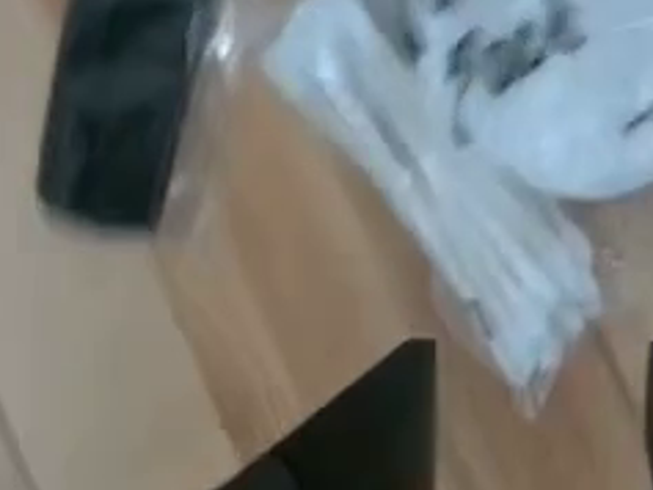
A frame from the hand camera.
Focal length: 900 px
Input: Checking: how far is point 409,67 from point 260,53, in inches?
Output: Approx. 1.5 inches.
Input: Would you say point 298,268 sits under 10 inches away from the camera?
Output: Yes.
Input: Point 227,293 — depth, in inches?
Output: Approx. 7.4 inches.
Input: In this picture, how far from the camera is point 260,53, in inches?
Output: Approx. 7.2 inches.
Input: Let me check the distance from point 359,72 to point 227,293. In inches, please.
Output: Approx. 2.1 inches.
Input: What's the distance from my viewpoint to point 359,72, in inches?
Output: Approx. 6.6 inches.
Input: How far away from the viewer does point 409,67 sit, in inches?
Output: Approx. 6.3 inches.
Input: How far apart, point to point, are point 298,268 and point 422,194, in inches?
Output: Approx. 1.3 inches.
